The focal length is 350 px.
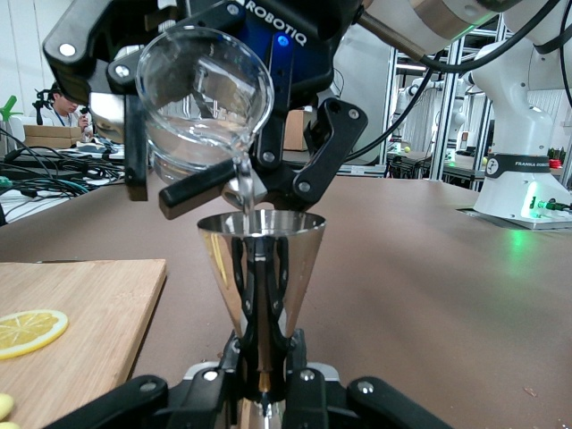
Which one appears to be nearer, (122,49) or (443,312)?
(122,49)

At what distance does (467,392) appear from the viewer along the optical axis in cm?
24.3

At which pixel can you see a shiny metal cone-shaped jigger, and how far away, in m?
(259, 259), 0.113 m

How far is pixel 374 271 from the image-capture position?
0.456 meters

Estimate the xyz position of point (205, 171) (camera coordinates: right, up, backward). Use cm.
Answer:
(-3.7, 2.1, -15.1)

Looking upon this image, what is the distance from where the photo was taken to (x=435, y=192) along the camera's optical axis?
1.158m

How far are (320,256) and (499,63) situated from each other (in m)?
0.614

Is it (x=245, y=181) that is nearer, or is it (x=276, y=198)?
(x=245, y=181)

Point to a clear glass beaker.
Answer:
[201,99]

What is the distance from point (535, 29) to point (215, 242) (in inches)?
27.69

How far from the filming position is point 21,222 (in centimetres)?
56.6

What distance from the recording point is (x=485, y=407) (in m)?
0.231

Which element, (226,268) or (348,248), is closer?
(226,268)

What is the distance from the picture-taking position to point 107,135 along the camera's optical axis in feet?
0.544

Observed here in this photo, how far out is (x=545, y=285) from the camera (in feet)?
1.439

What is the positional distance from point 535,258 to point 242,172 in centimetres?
56.9

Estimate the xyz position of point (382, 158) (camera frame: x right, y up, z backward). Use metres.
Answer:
(0.563, 0.358, -2.073)

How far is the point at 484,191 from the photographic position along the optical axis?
2.695ft

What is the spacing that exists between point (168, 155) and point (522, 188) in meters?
0.807
